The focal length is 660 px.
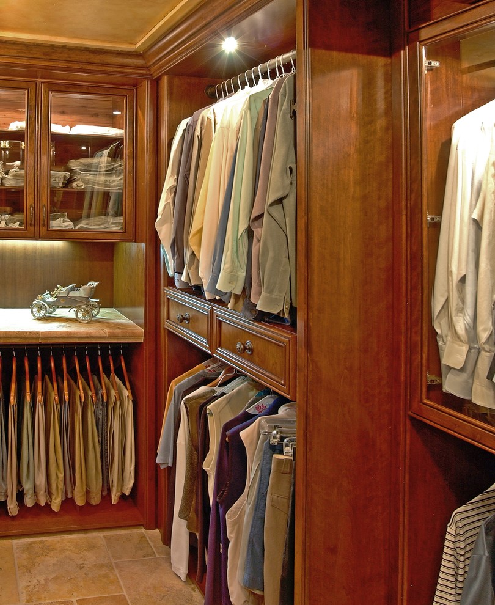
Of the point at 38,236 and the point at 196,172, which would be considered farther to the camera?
the point at 38,236

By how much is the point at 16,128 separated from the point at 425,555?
8.75 ft

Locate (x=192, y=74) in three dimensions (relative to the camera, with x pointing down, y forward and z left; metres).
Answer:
(-1.05, 3.07, 0.25)

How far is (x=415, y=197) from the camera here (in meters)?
1.80

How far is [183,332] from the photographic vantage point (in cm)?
296

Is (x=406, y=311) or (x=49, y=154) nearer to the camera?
(x=406, y=311)

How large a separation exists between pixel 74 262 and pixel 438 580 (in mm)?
2838

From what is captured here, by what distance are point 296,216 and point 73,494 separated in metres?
2.22

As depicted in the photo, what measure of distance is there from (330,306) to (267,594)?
90 centimetres

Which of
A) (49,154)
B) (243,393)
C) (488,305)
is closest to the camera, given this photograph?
(488,305)

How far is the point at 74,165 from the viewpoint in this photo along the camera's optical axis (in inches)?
132

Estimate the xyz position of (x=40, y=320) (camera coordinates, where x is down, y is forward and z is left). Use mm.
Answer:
(97, 3551, 1108)

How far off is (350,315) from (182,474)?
4.03 ft

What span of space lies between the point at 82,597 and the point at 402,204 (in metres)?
2.08

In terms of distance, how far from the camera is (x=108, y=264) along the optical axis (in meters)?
4.05

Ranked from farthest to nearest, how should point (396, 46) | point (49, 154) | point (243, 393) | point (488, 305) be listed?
point (49, 154) > point (243, 393) > point (396, 46) > point (488, 305)

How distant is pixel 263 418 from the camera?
2125mm

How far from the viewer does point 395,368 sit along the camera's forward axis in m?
1.89

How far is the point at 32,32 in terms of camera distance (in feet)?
9.66

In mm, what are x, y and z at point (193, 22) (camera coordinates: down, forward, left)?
(-1063, 2521, 206)

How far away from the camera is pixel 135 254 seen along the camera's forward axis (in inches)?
138

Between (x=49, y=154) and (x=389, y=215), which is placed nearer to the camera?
(x=389, y=215)

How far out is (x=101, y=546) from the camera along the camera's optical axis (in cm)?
325
